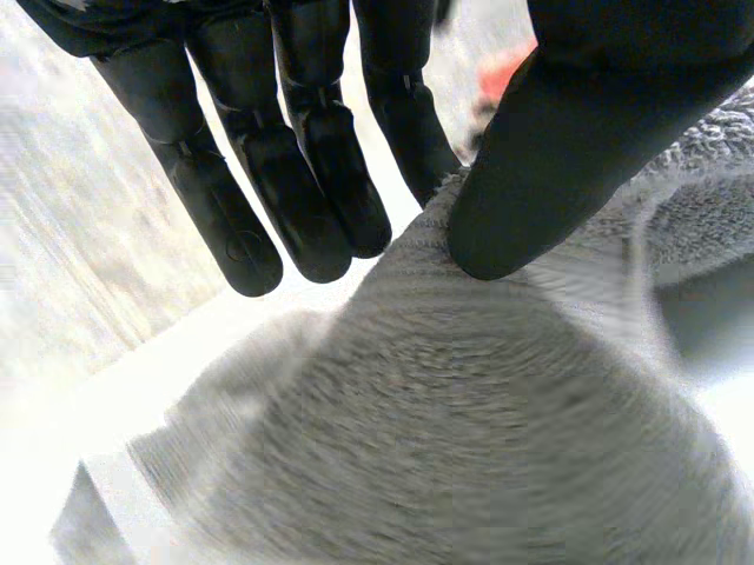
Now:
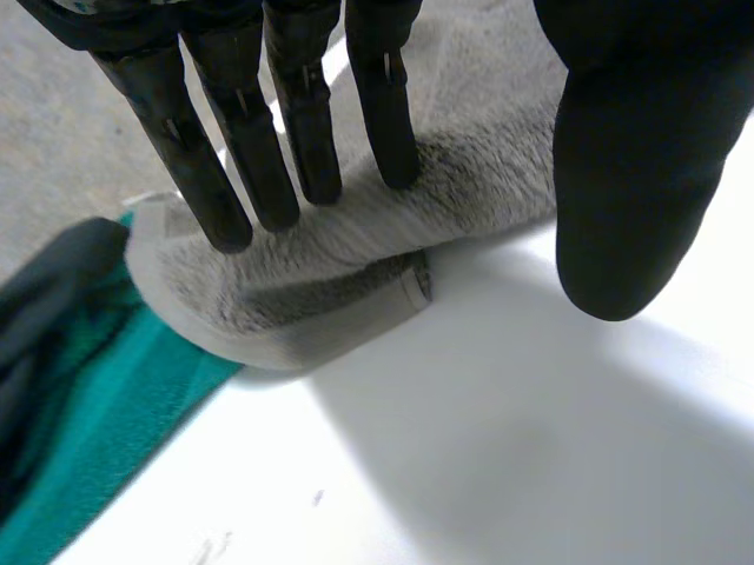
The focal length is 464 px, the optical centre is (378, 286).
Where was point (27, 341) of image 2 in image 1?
out of view
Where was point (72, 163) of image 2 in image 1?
out of view
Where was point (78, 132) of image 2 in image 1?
out of view
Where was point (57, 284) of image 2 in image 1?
out of view
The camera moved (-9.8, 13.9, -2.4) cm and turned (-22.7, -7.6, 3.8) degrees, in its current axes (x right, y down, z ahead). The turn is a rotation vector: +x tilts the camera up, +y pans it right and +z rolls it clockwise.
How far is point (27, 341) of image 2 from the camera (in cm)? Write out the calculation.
Match in image 1: out of view, so can't triangulate
Estimated depth ≈ 23.2 cm
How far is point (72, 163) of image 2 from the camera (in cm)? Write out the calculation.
Match in image 1: out of view, so can't triangulate
Estimated depth ≈ 57.6 cm
